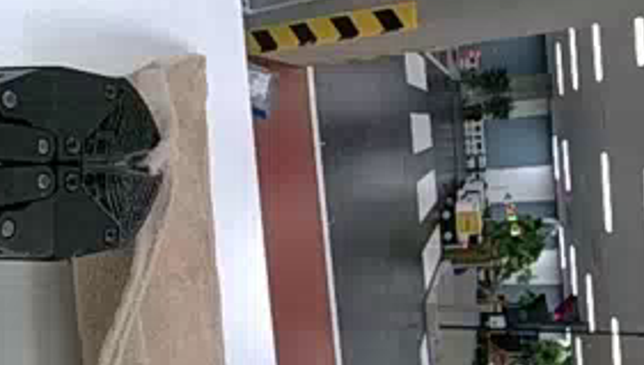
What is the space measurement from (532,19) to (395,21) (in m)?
0.650

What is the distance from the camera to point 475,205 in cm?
859.6

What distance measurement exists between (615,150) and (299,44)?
6608mm

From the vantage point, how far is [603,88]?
7.447m

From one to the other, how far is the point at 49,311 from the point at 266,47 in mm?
2000

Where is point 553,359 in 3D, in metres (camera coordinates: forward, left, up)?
(11.468, -5.329, -4.057)

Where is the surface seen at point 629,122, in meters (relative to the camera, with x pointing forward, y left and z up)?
(6.272, -3.945, 0.767)

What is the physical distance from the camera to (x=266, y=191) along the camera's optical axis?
246.3cm

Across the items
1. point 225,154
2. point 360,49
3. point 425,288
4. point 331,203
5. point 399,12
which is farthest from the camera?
point 425,288

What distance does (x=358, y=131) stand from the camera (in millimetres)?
4121

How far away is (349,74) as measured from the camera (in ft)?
13.054

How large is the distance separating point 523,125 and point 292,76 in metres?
9.327

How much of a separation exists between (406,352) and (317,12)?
13.694 ft

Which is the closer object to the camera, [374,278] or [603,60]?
[374,278]

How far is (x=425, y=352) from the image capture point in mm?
6244

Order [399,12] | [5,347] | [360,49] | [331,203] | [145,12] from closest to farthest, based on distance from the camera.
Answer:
[5,347], [145,12], [399,12], [360,49], [331,203]

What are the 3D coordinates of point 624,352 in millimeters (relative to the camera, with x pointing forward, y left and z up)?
(7380, -4499, -2520)

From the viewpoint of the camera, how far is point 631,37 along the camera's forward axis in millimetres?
5854

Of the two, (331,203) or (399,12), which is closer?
(399,12)

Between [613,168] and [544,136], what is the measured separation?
3.636 m

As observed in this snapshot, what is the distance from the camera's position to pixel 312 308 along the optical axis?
293.1cm

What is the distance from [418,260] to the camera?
6280 mm

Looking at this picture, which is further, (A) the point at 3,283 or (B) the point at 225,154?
(B) the point at 225,154
